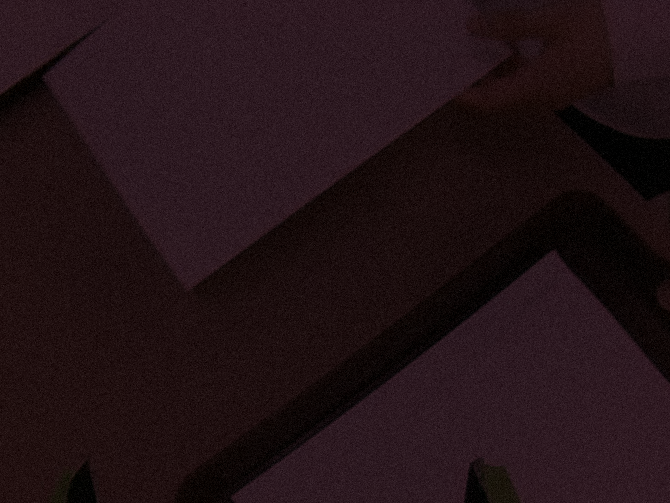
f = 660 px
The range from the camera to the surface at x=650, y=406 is 43cm.
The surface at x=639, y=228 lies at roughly 49cm from the camera.
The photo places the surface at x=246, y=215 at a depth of 43cm.
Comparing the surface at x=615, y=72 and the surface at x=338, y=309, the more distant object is the surface at x=338, y=309.
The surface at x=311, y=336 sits 49cm from the camera.
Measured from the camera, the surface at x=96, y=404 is 48cm away.
